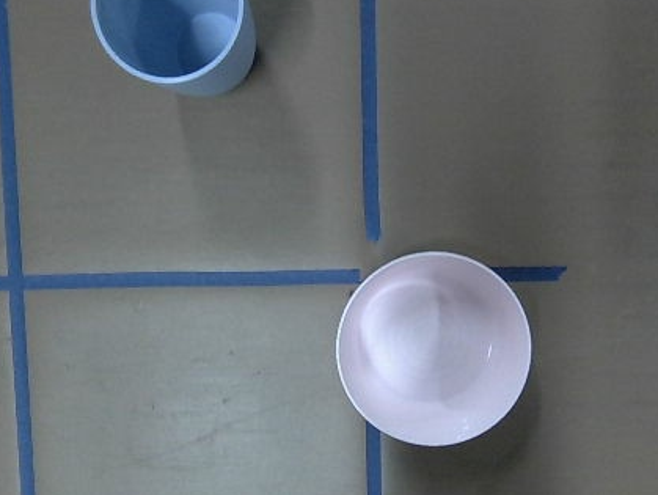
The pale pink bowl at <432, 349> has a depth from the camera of 47.7 centimetres.
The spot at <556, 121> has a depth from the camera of 46.9 centimetres.
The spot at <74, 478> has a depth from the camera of 50.2 centimetres.
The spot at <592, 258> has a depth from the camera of 47.1 centimetres.
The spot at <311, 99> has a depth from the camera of 48.0 centimetres.
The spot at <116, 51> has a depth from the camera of 40.3 centimetres.
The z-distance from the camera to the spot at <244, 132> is 48.4 centimetres.
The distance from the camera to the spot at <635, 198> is 46.8 centimetres.
